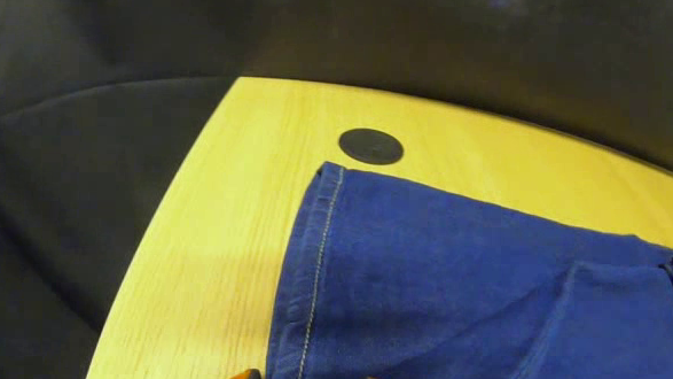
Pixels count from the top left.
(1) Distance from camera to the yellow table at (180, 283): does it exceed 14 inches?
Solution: No.
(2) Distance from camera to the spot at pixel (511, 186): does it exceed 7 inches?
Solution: Yes.
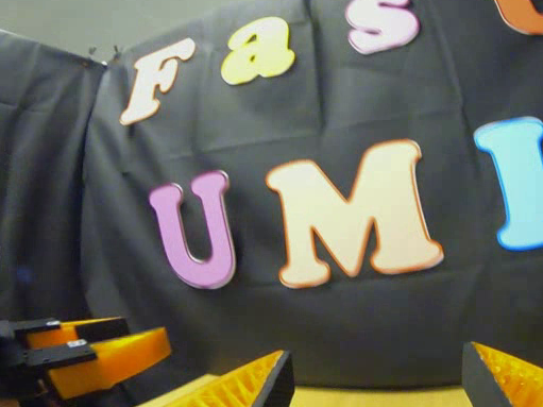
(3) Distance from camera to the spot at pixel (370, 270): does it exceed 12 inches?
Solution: Yes.
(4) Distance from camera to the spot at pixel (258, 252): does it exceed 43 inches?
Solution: No.
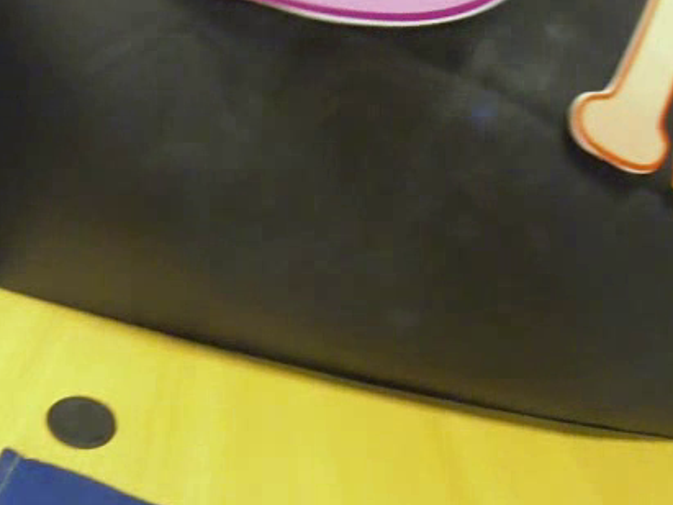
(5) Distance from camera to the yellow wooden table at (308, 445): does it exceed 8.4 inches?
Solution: Yes.
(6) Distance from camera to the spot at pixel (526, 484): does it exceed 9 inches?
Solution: Yes.
